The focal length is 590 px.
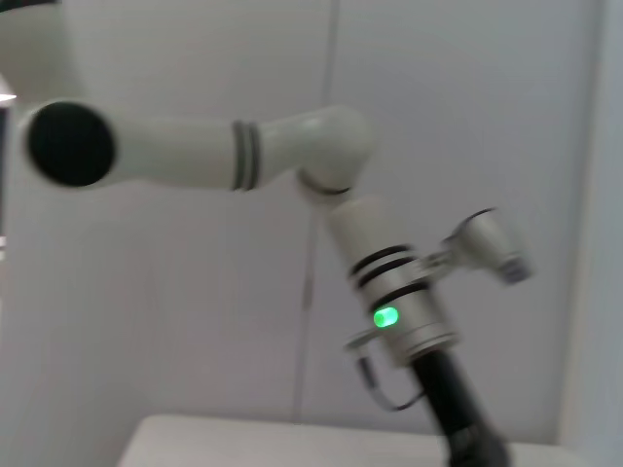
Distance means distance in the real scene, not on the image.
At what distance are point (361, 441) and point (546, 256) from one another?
35.7 centimetres

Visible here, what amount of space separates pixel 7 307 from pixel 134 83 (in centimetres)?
32.0

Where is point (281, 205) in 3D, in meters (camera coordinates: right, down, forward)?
(-0.048, -0.039, 0.773)

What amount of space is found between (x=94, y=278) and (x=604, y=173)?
2.217ft

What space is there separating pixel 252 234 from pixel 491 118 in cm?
35.9

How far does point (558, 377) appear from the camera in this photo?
0.825 meters

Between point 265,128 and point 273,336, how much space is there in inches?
14.15

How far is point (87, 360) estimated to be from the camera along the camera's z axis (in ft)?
2.461

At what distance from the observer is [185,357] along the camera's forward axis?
2.514 feet

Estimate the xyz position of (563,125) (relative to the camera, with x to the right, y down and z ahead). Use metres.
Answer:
(0.337, -0.151, 0.818)

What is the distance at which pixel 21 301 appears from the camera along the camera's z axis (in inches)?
29.02

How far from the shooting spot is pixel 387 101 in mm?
785

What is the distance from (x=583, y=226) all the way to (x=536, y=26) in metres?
0.279

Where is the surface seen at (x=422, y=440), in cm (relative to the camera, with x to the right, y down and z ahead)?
(14.2, 27.8, 80.4)

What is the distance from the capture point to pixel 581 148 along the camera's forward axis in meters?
0.820

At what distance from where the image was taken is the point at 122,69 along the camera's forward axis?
736mm

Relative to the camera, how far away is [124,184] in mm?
745

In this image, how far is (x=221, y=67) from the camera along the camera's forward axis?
753 millimetres
